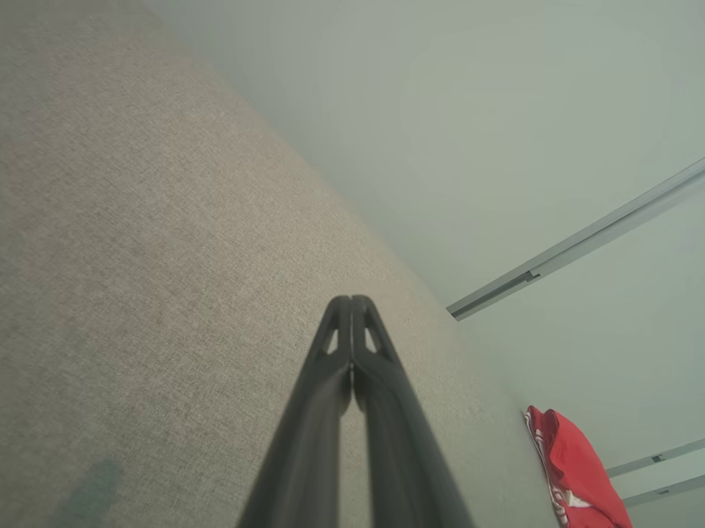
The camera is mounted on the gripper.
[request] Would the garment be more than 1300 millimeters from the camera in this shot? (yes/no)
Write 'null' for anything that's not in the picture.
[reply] no
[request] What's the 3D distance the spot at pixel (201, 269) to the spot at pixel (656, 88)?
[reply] approximately 821 millimeters
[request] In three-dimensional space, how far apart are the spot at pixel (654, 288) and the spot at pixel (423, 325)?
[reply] approximately 785 millimeters
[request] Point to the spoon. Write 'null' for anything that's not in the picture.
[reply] null
